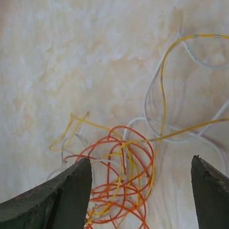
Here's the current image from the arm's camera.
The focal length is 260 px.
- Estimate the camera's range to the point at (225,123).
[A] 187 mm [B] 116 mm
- A
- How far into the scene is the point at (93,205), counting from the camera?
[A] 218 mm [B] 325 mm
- B
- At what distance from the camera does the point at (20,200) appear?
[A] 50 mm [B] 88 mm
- B
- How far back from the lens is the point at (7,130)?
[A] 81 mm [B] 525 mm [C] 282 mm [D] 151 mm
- B
